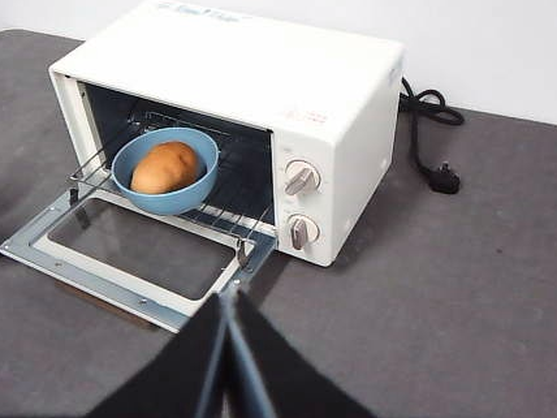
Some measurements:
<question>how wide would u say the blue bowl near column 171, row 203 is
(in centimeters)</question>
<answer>12 cm</answer>
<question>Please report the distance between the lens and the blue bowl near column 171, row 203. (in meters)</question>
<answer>0.64 m</answer>
